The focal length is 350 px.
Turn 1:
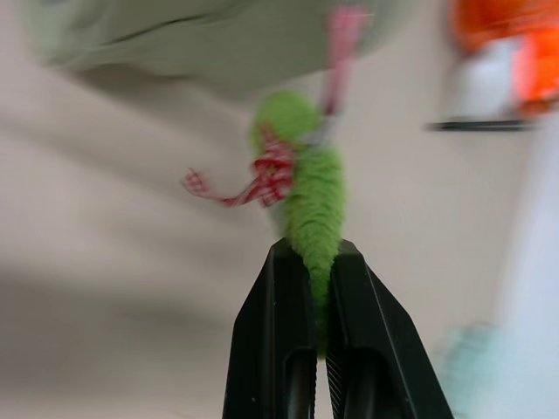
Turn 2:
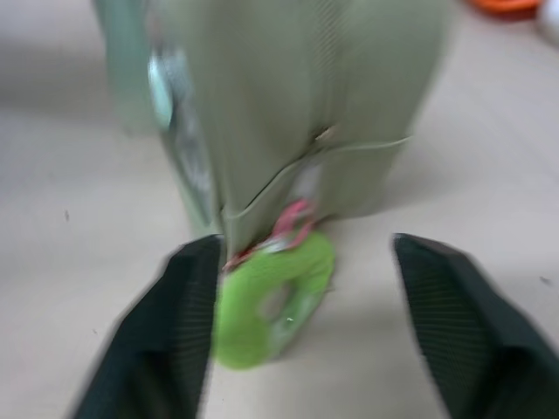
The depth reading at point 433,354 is 7.9 centimeters.
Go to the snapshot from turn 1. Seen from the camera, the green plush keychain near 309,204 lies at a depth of 7.7 centimeters.
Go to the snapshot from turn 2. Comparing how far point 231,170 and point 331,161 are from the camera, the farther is point 331,161.
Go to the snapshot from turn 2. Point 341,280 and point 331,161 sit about 6.2 centimeters from each other.
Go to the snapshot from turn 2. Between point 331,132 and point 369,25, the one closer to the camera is point 369,25.
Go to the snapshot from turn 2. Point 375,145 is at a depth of 13.7 centimeters.
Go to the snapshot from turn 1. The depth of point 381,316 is 6.5 centimeters.
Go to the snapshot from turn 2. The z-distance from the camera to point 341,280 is 16.5 centimeters.
